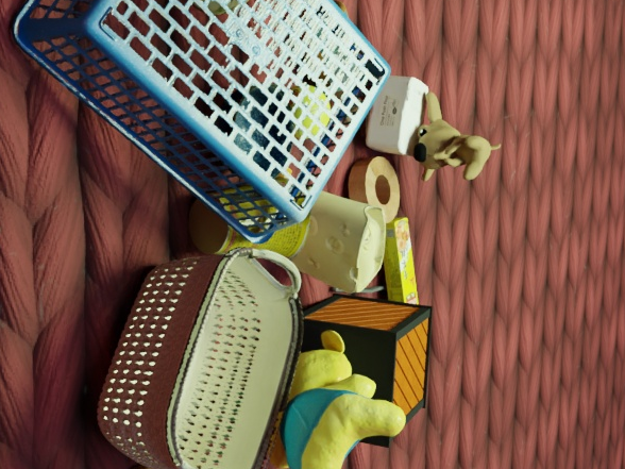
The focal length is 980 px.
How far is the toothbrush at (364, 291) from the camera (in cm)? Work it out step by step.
Edge pixels: (331, 291), (385, 288)
Actual size across the line of sight ≈ 7.7 cm
Apparent size = sqrt((385 - 331)^2 + (291 - 288)^2) = 54 px
Distance = focal length * actual size / apparent size = 980 * 7.7 / 54 = 139.7 cm
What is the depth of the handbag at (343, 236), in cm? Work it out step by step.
Edge pixels: (364, 203), (328, 285)
Actual size across the line of sight ≈ 11.2 cm
Apparent size = sqrt((364 - 328)^2 + (285 - 203)^2) = 90 px
Distance = focal length * actual size / apparent size = 980 * 11.2 / 90 = 122.0 cm
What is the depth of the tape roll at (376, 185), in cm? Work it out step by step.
Edge pixels: (386, 157), (386, 223)
Actual size across the line of sight ≈ 9.1 cm
Apparent size = 223 - 157 = 66 px
Distance = focal length * actual size / apparent size = 980 * 9.1 / 66 = 135.1 cm
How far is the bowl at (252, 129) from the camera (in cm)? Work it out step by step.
Edge pixels: (220, 107), (285, 165)
Actual size across the line of sight ≈ 9.9 cm
Apparent size = sqrt((285 - 220)^2 + (165 - 107)^2) = 87 px
Distance = focal length * actual size / apparent size = 980 * 9.9 / 87 = 111.5 cm
